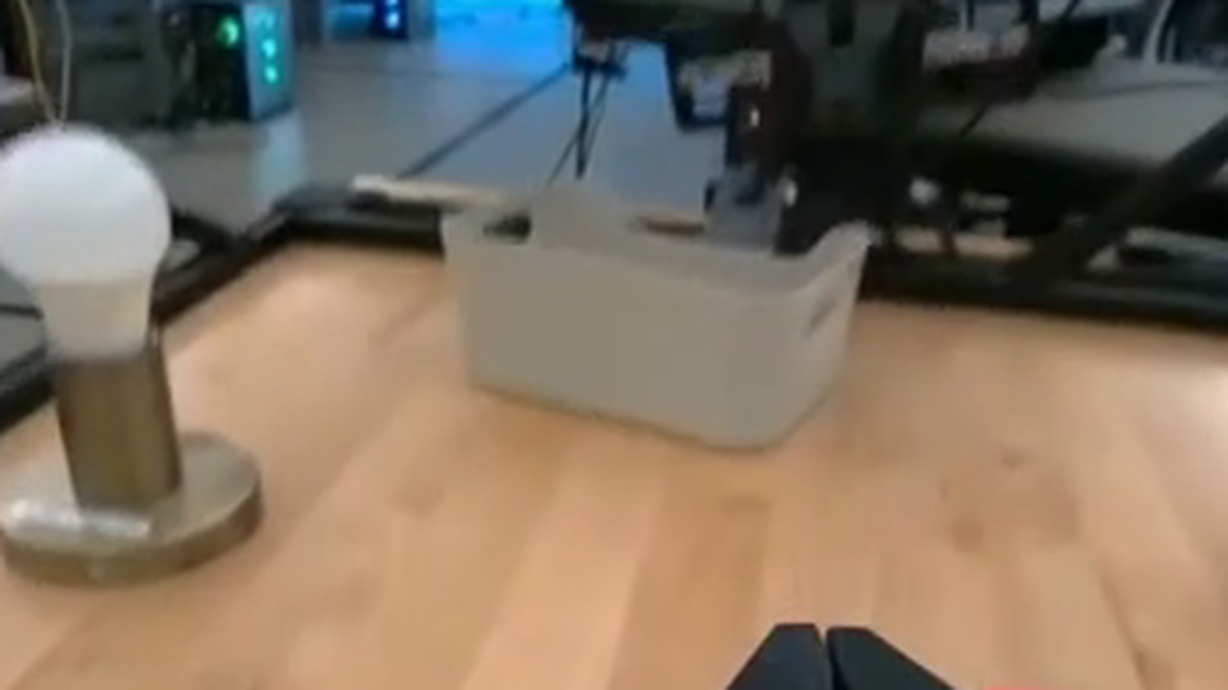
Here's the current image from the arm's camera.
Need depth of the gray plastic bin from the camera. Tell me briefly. From the viewpoint of this photo, the gray plastic bin is 54.7 centimeters away.
